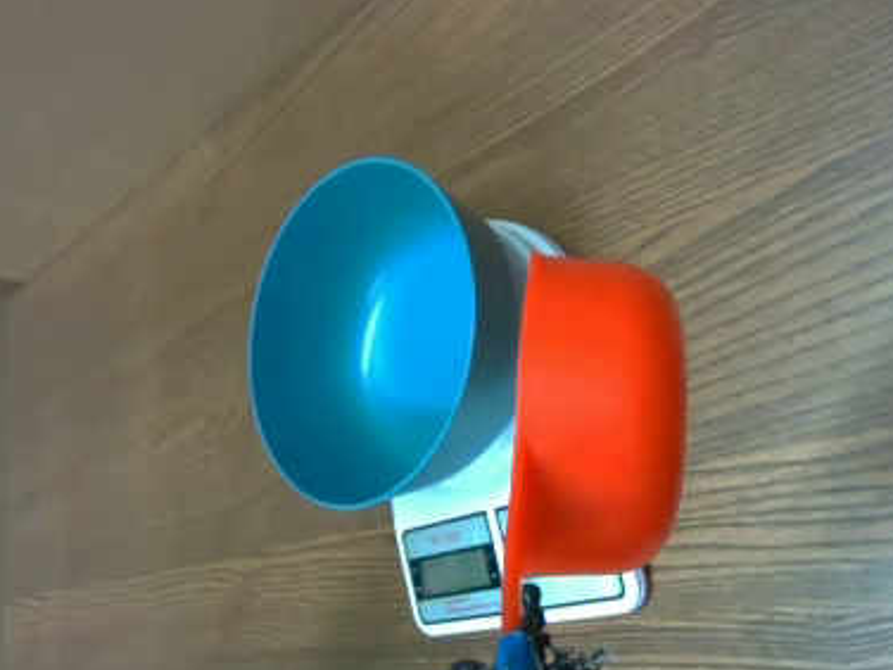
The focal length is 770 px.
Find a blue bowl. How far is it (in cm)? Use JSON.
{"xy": [385, 319], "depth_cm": 43.9}
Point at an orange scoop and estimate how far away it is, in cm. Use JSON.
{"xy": [602, 405], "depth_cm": 9.6}
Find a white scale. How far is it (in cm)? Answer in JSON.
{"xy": [454, 512], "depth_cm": 42.3}
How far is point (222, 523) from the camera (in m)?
0.609
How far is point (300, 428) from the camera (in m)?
0.414
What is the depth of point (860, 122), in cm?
32.6
